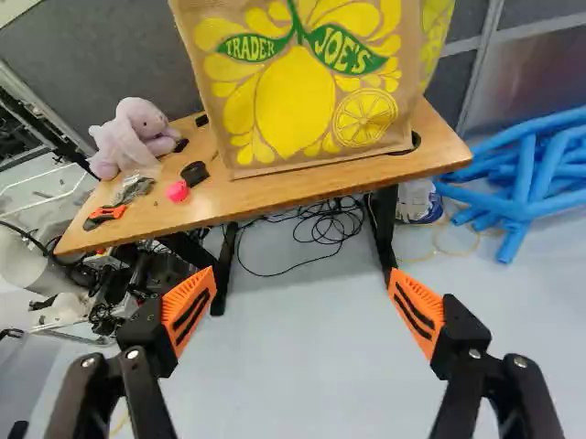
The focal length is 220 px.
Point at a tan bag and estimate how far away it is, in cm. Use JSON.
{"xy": [303, 101], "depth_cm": 43.8}
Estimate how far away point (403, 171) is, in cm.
42.6
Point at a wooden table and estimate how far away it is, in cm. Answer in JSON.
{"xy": [284, 194], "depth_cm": 47.4}
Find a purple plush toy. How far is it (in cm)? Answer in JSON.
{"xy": [132, 138], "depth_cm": 62.5}
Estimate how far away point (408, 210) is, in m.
0.988
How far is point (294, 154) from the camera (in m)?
0.485
